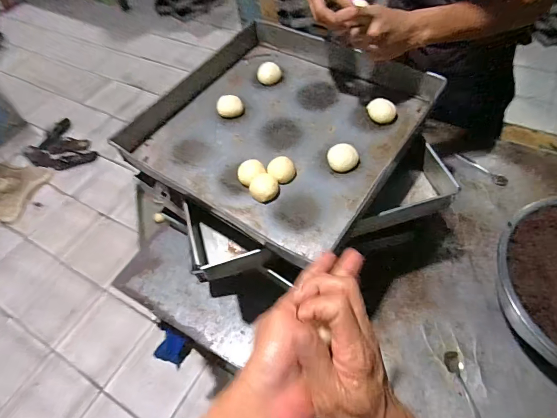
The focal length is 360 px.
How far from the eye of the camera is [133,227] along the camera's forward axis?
1.793m

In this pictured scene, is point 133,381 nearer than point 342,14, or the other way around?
point 342,14

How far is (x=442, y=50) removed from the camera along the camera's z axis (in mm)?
863

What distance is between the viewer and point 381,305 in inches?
28.28

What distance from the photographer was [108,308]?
1.505 m

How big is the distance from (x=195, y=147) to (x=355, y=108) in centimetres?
32.4

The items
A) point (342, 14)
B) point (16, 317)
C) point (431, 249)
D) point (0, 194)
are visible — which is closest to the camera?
point (342, 14)

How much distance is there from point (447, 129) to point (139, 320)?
4.376ft

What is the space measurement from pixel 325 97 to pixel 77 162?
1877 mm

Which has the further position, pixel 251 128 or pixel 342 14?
pixel 251 128

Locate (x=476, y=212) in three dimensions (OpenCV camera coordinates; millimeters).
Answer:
(452, 7, 811)

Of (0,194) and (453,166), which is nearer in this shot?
(453,166)

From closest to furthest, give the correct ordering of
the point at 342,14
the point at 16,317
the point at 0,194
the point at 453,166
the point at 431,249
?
the point at 342,14 < the point at 431,249 < the point at 453,166 < the point at 16,317 < the point at 0,194

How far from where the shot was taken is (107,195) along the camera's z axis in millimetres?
1994

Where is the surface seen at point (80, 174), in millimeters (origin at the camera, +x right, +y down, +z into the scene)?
(-1150, -203, 2065)

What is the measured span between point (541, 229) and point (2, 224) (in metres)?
2.248

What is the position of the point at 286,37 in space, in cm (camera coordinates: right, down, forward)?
(2.0, -41.4, 85.7)

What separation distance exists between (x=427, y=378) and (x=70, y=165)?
216.4 centimetres

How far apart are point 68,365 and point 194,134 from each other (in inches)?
47.58

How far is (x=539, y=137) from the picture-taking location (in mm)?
1920

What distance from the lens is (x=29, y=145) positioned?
2.161m

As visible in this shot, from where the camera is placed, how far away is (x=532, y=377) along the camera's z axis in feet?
2.032

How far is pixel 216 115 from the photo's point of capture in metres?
0.724
